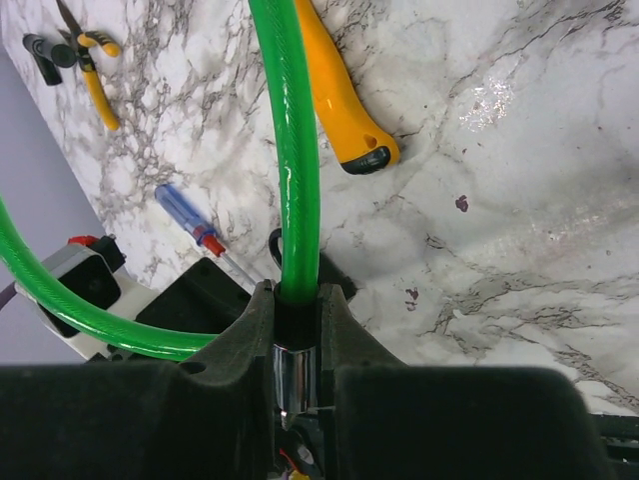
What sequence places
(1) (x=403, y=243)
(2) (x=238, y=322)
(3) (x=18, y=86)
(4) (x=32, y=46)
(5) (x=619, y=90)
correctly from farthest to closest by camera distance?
(3) (x=18, y=86) → (4) (x=32, y=46) → (1) (x=403, y=243) → (5) (x=619, y=90) → (2) (x=238, y=322)

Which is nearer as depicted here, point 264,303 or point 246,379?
point 246,379

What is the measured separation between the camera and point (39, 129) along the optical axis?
0.734 meters

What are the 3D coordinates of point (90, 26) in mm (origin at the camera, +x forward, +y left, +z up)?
(440, 264, 246)

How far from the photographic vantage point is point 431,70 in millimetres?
205

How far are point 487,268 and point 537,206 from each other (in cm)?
4.8

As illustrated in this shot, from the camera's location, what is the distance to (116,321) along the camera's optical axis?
0.163 metres

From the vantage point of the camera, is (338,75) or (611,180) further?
(338,75)

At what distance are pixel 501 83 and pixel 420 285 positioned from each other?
13.4 cm

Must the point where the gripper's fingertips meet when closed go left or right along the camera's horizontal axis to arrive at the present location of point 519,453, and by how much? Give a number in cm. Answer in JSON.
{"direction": "right", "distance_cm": 2.1}

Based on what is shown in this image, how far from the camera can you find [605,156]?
6.68 inches

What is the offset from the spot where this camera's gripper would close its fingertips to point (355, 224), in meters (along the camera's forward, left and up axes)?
(0.137, -0.030, 0.033)

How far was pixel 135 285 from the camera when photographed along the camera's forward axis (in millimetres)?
262

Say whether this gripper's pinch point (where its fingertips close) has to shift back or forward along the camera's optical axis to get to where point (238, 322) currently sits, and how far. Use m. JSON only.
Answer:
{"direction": "back", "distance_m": 0.046}

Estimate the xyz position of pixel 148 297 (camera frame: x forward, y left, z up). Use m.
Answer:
(0.261, 0.117, -0.037)

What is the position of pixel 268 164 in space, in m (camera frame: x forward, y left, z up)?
(0.325, 0.045, 0.065)

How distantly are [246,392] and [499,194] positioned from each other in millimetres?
189

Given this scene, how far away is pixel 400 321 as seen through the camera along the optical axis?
11.56 inches

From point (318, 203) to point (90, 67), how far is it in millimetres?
485

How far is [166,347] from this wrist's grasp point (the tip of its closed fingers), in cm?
6.1

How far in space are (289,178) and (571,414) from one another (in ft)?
0.317

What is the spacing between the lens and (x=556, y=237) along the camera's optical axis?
196 mm

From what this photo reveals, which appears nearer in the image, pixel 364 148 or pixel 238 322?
pixel 238 322

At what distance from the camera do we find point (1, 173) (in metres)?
0.683

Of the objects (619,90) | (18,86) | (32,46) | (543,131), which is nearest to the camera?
(619,90)

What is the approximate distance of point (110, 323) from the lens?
0.529 ft

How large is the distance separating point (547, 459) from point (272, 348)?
0.210 feet
